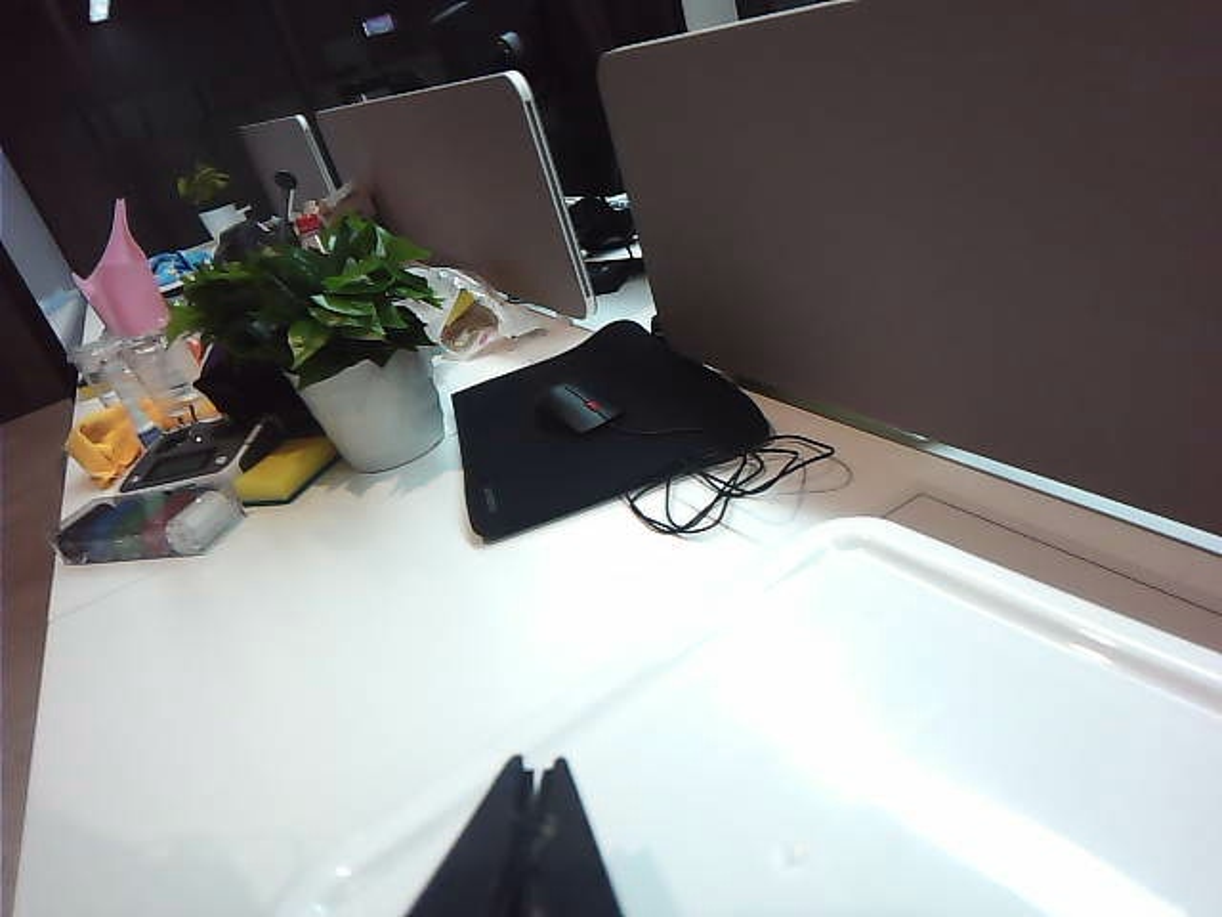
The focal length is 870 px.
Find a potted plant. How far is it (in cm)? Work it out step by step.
Pixel: (329, 316)
Edge pixels: (296, 384), (398, 237)
Size in the image = √((398 - 296)² + (384 - 237)²) = 179 px
Actual size ≈ 18.0 cm
Depth = focal length × actual size / size in the image = 870 × 18.0 / 179 = 87.5 cm
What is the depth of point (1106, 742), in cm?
40.8
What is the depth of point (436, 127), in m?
1.301
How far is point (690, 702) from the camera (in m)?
0.501
